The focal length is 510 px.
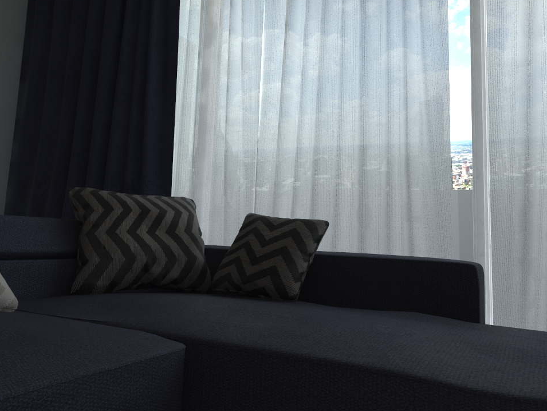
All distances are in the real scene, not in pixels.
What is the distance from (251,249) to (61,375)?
115 centimetres

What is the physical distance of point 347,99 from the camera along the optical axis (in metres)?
2.79

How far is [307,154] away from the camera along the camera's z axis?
9.52ft

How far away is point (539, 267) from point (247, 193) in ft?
5.16

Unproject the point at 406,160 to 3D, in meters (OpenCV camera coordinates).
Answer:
(0.68, -0.23, 2.56)

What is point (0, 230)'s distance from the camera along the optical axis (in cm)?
185

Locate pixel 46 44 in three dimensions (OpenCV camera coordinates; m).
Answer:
(-1.81, -1.27, 3.94)

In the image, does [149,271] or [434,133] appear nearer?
[149,271]

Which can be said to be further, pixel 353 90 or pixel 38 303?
pixel 353 90

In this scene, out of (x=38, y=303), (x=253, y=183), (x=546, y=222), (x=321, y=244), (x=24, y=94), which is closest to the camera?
(x=38, y=303)

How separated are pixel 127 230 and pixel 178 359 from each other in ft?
3.15

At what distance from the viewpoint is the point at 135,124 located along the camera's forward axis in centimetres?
341

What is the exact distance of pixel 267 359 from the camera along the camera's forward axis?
48.2 inches

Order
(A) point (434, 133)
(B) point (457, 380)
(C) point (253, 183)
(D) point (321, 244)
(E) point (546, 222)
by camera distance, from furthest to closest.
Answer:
(C) point (253, 183)
(D) point (321, 244)
(A) point (434, 133)
(E) point (546, 222)
(B) point (457, 380)

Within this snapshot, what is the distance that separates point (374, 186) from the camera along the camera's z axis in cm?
269

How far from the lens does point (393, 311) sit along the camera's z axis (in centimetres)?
178

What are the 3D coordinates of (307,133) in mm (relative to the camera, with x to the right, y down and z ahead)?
(196, -415, 2905)

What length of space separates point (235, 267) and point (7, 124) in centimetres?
286

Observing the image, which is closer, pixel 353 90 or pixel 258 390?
pixel 258 390

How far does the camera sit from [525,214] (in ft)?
7.35

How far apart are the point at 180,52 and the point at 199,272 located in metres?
1.80

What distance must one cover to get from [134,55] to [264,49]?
1.02 meters

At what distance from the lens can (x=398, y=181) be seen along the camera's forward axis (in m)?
2.64
